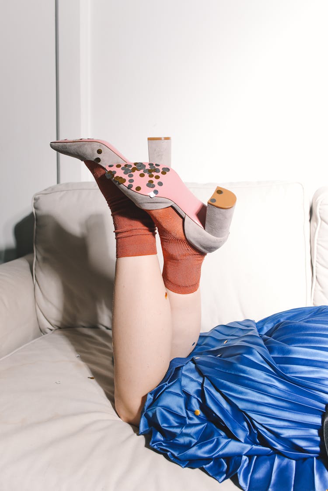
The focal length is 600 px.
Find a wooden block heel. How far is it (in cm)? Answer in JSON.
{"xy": [220, 212], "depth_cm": 99.9}
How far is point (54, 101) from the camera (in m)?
1.825
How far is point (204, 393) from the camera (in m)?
1.008
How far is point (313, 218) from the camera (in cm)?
143.6
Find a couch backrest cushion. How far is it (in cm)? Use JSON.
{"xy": [226, 270], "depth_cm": 140.1}
